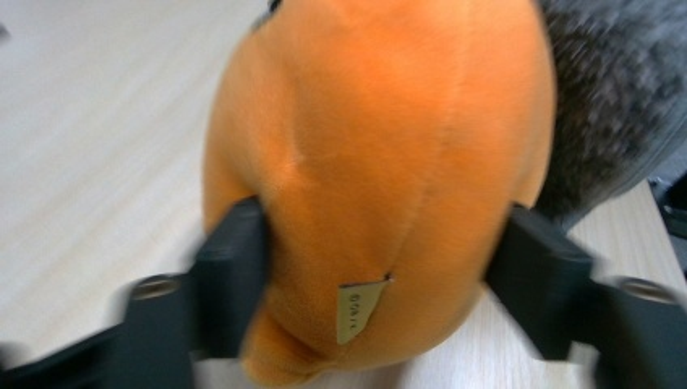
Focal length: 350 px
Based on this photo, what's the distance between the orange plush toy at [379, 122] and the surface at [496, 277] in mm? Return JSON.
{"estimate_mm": 49}

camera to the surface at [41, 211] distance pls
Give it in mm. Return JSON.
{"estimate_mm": 177}

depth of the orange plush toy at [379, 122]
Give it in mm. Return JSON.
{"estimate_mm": 67}

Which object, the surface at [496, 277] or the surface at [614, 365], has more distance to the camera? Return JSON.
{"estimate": "surface at [496, 277]"}

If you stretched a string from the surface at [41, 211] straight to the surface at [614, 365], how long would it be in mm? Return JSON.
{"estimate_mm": 231}

